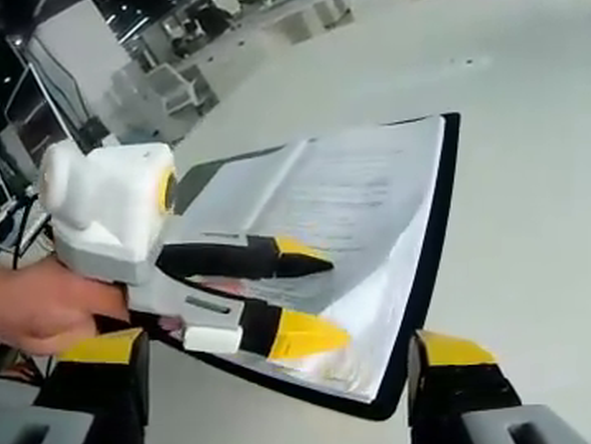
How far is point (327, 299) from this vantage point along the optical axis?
9.73 inches

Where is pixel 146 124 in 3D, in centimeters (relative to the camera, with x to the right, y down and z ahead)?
(-175.3, -112.6, 371.6)

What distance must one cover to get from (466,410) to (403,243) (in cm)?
19.2

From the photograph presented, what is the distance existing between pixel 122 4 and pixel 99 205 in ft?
17.99

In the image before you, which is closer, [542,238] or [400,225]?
[542,238]

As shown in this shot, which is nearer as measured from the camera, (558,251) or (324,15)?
(558,251)

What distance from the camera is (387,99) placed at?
45.6 centimetres

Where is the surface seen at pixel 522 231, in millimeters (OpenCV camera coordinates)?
(163, 11, 212)

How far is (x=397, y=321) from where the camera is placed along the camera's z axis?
0.21 metres

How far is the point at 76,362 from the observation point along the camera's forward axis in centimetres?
7.9

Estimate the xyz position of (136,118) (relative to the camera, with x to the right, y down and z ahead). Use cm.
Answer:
(-190.4, -122.3, 373.0)

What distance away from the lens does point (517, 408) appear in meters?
0.06

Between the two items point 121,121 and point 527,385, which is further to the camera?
point 121,121

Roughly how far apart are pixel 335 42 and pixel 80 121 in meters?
4.21

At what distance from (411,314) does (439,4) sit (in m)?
0.84

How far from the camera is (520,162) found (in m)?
0.25

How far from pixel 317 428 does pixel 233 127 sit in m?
0.63

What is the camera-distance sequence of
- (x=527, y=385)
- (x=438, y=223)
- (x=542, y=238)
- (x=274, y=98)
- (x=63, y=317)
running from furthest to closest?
(x=274, y=98) → (x=438, y=223) → (x=542, y=238) → (x=63, y=317) → (x=527, y=385)

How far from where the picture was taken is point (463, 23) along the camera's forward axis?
0.54 metres

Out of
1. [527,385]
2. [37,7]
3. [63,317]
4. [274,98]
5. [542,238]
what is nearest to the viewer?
[527,385]

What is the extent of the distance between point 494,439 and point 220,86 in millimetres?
3172

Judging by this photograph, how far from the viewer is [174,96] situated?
3.22 metres

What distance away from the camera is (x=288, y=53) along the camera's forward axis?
3.431ft
